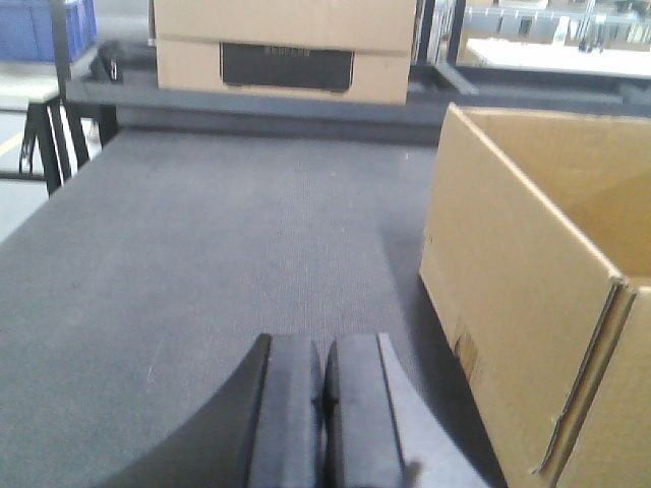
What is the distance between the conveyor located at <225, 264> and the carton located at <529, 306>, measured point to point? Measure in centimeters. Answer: 36.3
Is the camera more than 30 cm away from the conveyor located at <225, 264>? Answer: Yes
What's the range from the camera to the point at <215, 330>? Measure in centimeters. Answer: 48.7
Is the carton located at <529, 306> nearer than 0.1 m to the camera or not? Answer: No
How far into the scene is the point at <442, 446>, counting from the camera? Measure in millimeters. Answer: 71
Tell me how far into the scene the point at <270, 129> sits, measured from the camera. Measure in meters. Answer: 1.003
